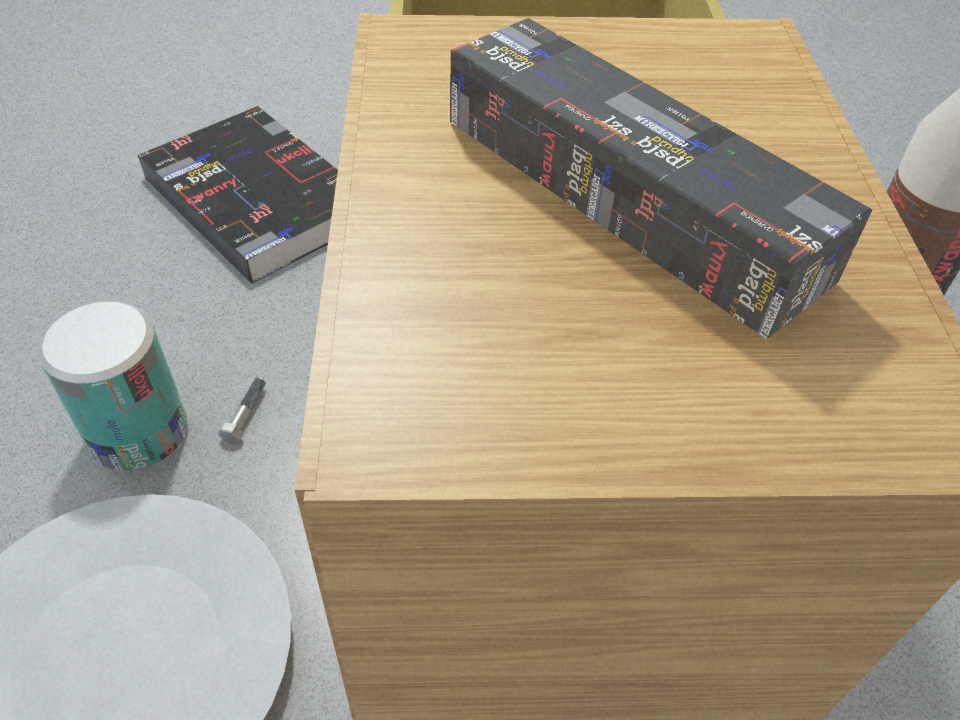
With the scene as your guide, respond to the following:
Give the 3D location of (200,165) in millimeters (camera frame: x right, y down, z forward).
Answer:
(-273, -190, 830)

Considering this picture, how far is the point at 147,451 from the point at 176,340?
0.131 meters

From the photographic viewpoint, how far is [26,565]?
56.3 cm

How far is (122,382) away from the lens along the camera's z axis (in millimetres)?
560

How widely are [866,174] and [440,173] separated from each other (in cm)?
18.6

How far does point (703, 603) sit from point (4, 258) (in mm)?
717

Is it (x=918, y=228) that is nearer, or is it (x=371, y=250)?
(x=371, y=250)

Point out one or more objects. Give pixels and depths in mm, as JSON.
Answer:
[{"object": "can", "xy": [115, 384], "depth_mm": 558}, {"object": "book", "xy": [248, 190], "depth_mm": 806}]

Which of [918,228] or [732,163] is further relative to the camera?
[918,228]

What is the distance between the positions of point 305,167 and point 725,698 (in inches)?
24.67

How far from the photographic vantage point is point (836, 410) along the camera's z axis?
0.285 meters

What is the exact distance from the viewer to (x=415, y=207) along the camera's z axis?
13.75 inches

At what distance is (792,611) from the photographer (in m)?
0.325

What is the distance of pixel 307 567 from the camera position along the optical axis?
582 millimetres

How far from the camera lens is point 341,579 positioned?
0.295m

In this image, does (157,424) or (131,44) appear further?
(131,44)

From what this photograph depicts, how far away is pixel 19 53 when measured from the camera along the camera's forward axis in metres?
1.012

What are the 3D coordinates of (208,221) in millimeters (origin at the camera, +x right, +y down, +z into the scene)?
(-248, -126, 775)
